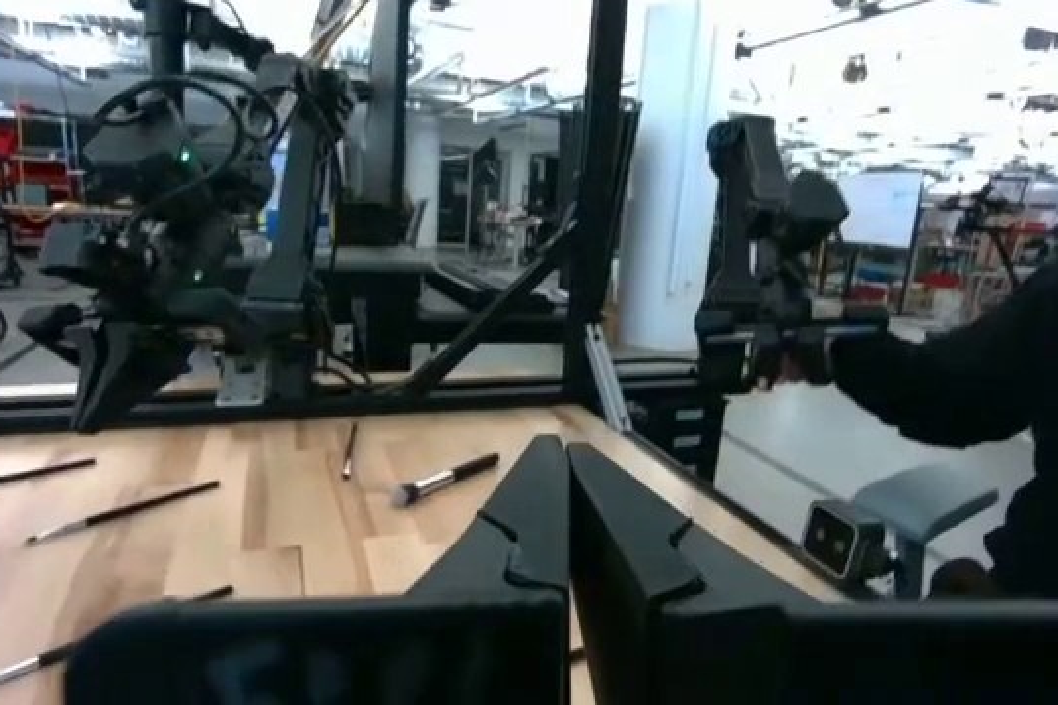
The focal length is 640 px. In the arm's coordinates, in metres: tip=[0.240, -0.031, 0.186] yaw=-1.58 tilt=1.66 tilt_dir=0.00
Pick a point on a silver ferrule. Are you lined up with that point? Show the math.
Silver ferrule: pixel (24, 666)
Going straight down, the gripper lands: below the picture
Error right in the picture ≈ -0.240 m
Error up in the picture ≈ 0.161 m
Picture right, in the arm's axes = (cos(yaw), sin(yaw)) = (cos(-1.58), sin(-1.58)) = (-0.009, -1.000)
Picture up, in the arm's axes = (-sin(yaw), cos(yaw)) = (1.000, -0.009)
Move = error right × picture right + error up × picture up = -0.240 × (-0.009, -1.000) + 0.161 × (1.000, -0.009) = (0.163, 0.239) m
Goal = tip + move = (0.240, -0.031) + (0.163, 0.239) = (0.403, 0.208) m
Distance to move = √(0.163² + 0.239²) = 0.289 m
Lined up (within 0.02 m)? 0.289 ≥ 0.02, so no
